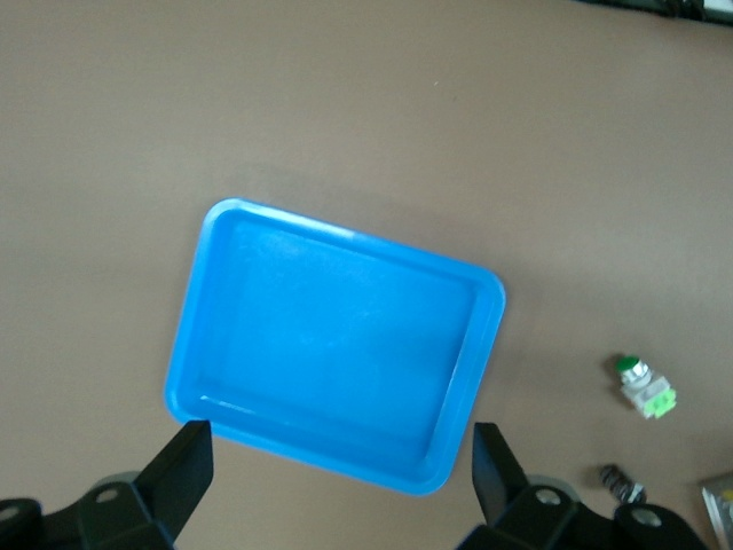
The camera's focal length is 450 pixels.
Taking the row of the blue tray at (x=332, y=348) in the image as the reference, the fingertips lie below it.
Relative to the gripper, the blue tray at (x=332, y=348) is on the left.
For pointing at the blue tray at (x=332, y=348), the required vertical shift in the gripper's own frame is down.
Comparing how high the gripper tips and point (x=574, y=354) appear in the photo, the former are lower.
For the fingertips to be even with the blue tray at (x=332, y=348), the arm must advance 34.5 centimeters.
